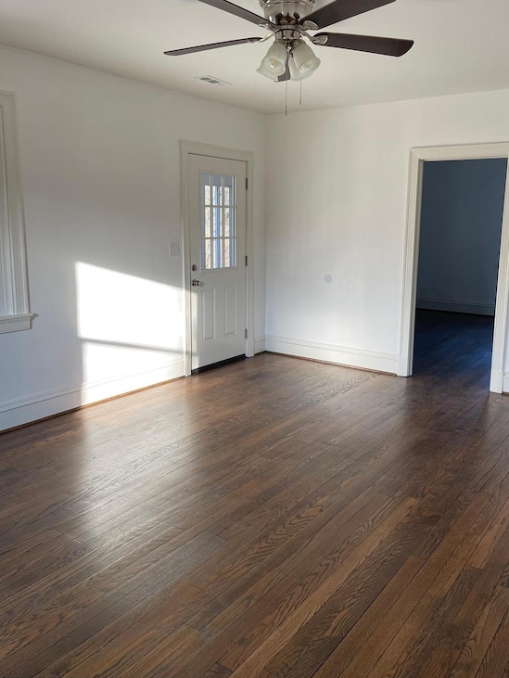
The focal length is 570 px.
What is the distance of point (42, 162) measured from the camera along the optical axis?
4.13 m

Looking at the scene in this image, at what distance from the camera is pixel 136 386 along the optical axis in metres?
5.20

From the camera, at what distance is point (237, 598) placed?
239 centimetres

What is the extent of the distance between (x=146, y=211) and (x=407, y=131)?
2558mm

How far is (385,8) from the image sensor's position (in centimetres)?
302

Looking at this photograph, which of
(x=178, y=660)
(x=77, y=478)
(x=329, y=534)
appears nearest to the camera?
(x=178, y=660)

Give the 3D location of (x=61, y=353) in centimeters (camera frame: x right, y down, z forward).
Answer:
(-151, 11, 448)

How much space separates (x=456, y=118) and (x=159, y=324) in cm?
326

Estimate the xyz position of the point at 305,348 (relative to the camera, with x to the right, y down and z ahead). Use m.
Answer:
(0.57, 0.10, 6.42)

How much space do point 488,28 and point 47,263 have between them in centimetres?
330

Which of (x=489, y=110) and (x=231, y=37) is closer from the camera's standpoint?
(x=231, y=37)

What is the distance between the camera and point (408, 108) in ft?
17.4

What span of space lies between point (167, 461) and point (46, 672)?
1757 mm

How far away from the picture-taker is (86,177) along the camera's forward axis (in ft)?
14.6

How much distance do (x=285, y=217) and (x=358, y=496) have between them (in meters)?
3.81

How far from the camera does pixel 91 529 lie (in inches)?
114

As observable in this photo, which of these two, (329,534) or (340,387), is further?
(340,387)

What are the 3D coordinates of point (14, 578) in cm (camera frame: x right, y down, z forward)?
(-104, 104, 251)

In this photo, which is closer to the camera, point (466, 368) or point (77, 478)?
point (77, 478)

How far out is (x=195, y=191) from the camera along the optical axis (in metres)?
5.47

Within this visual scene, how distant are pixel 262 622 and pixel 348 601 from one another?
0.38 meters

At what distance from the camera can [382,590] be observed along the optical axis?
2456 millimetres

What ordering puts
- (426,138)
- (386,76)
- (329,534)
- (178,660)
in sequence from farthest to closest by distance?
(426,138), (386,76), (329,534), (178,660)
